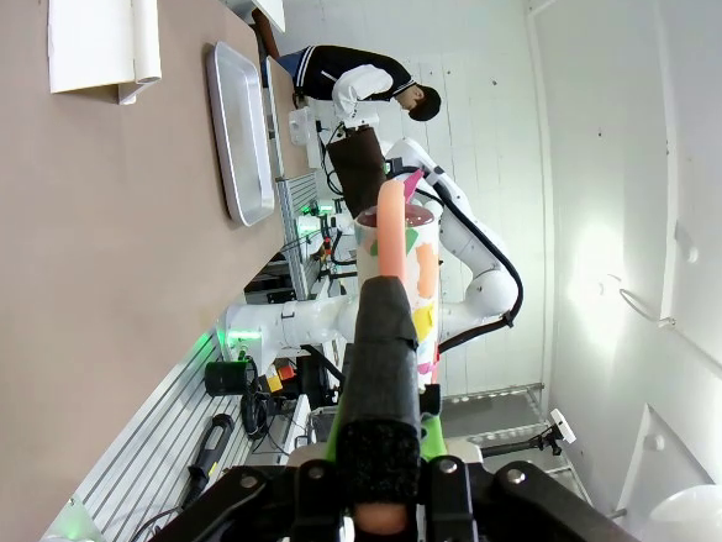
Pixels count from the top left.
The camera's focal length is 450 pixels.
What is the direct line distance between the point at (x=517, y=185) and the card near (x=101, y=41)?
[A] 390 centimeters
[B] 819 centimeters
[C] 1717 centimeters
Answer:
A
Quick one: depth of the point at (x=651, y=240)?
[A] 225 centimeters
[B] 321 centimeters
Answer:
A
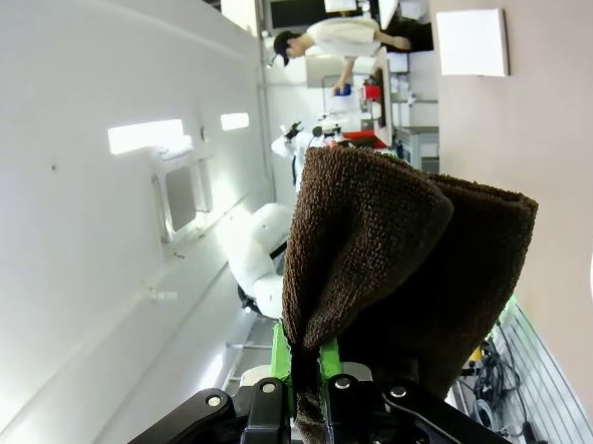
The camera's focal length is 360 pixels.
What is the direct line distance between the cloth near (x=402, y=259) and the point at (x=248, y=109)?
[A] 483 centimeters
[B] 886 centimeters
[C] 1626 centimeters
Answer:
A
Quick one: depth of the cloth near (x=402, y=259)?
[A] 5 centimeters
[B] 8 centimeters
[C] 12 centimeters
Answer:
C
